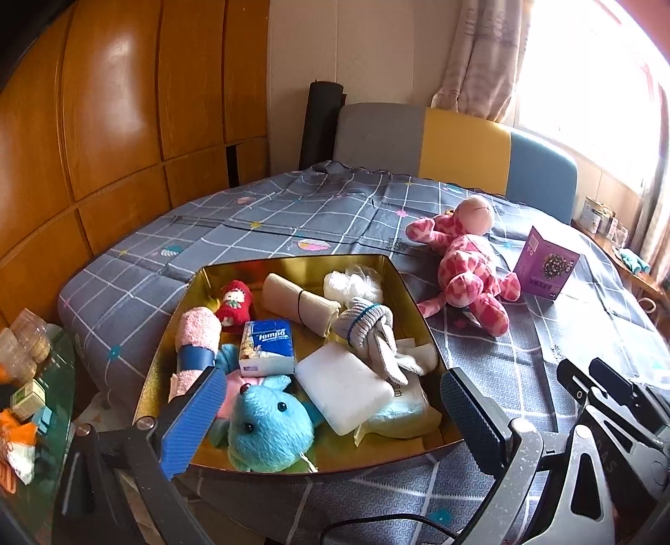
<question>Along the viewing direction, how far away is the gold tin box at 293,264 (millimeters)? Just the number.</question>
<answer>362</answer>
<question>Along the viewing direction, how far away is the rolled grey sock at 369,325 (millimeters)? Just the number.</question>
<answer>245</answer>
<question>Along the viewing direction, how far away is the purple carton at 545,268 (millimeters)? Just the number.</question>
<answer>346</answer>
<question>Along the viewing direction, how far away is pixel 421,434 (millimeters)? Just the number.</question>
<answer>202</answer>
